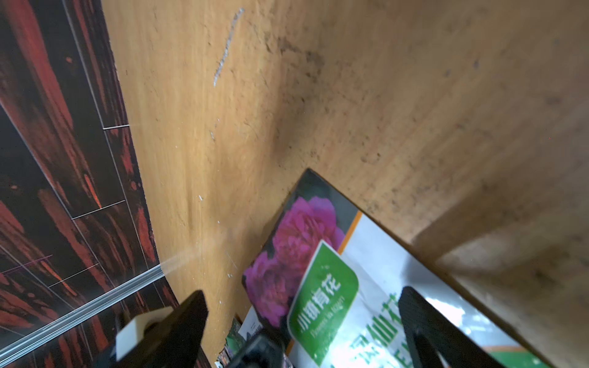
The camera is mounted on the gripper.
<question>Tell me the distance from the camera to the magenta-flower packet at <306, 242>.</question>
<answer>About 0.140m.</answer>
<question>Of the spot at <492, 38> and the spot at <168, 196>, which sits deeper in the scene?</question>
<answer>The spot at <168, 196>.</answer>
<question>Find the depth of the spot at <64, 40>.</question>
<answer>About 0.344m.</answer>
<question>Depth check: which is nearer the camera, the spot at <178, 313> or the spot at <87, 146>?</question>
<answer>The spot at <178, 313>.</answer>
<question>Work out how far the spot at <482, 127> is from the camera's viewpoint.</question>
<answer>About 0.070m.</answer>
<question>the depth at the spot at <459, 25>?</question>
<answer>About 0.067m.</answer>
